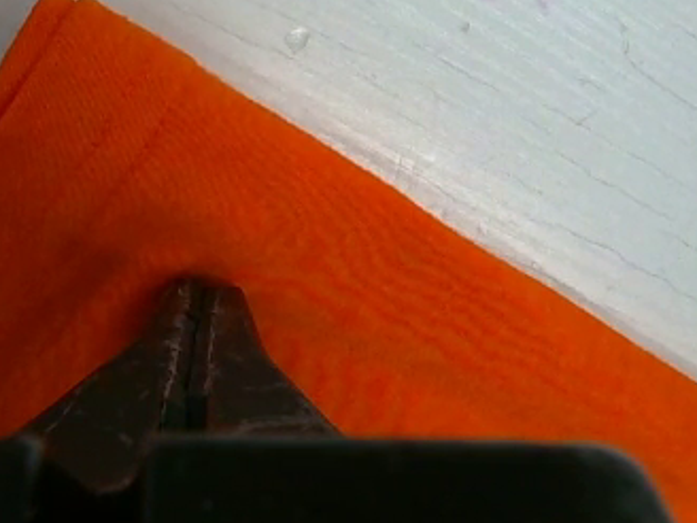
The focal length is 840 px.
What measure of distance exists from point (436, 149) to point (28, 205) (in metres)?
0.076

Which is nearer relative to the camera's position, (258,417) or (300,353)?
(258,417)

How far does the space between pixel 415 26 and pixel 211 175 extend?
0.157 ft

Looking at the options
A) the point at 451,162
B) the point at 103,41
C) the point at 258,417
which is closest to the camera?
the point at 258,417

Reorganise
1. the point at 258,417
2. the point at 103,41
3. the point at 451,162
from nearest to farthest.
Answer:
1. the point at 258,417
2. the point at 103,41
3. the point at 451,162

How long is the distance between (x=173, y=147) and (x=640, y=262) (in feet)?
0.315

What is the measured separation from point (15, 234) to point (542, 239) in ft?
0.327

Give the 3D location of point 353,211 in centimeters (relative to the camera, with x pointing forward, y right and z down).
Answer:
(15.3, 0.1, -0.9)

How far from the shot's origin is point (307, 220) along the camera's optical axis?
5.94 inches

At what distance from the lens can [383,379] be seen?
0.161 m

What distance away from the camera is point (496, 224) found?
166 millimetres

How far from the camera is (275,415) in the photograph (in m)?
0.088

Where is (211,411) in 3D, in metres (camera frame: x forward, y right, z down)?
(0.088, -0.014, 0.016)

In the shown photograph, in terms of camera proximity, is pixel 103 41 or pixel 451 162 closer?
pixel 103 41

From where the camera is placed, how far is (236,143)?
146 mm

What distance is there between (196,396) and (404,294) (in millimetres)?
70

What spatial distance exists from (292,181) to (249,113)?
0.047 feet

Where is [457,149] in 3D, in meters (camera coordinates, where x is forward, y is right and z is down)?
(0.162, 0.020, -0.021)

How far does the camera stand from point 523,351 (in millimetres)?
165

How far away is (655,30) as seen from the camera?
0.169 metres

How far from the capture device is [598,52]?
0.167m

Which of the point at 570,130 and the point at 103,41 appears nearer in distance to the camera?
the point at 103,41

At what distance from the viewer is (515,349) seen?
164 millimetres
